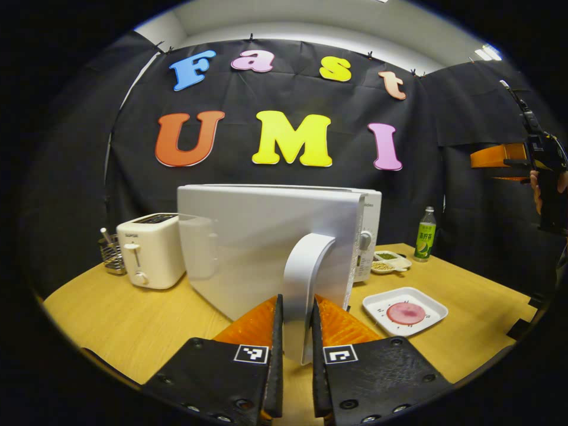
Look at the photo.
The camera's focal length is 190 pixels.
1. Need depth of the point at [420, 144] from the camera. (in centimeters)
Around 78 centimeters.
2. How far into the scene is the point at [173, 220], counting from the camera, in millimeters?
Around 384 millimeters.
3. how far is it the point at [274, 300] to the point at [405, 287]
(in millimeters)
Around 366 millimeters.
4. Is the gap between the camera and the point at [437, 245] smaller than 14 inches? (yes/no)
No.
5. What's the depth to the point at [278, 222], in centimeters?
Around 15 centimeters.
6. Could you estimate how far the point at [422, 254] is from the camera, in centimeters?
Around 48 centimeters.
